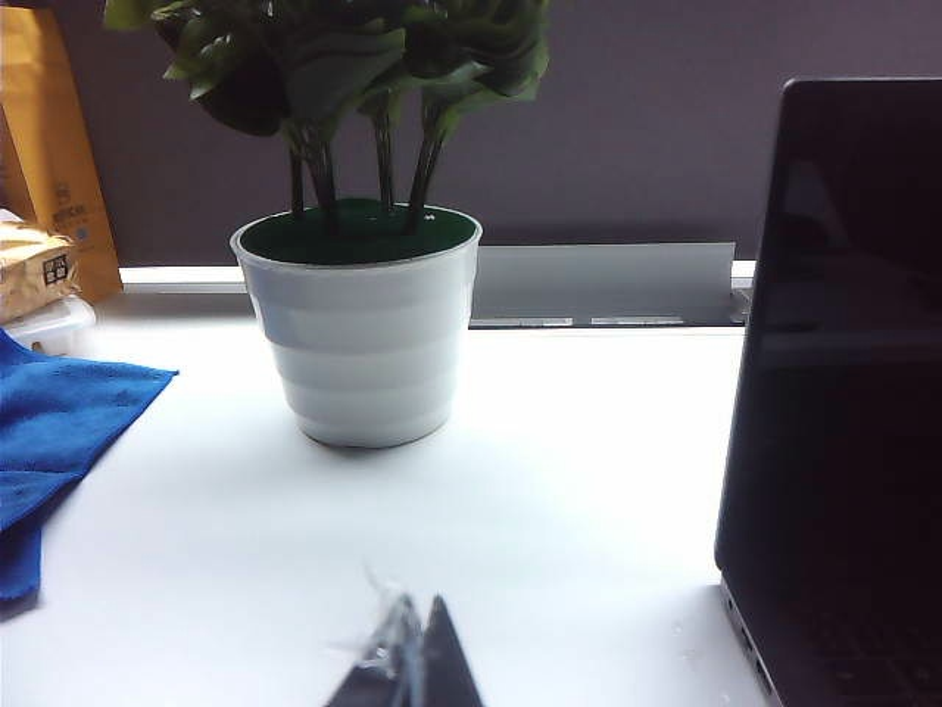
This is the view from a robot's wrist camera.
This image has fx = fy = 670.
Should you shift left or right to be lined up with the green plant @ 361,346?
left
How far laterally do the gripper fingers have to travel to be aligned with the blue cloth @ 59,427? Answer in millimeters. No need to be exact.
left: 273
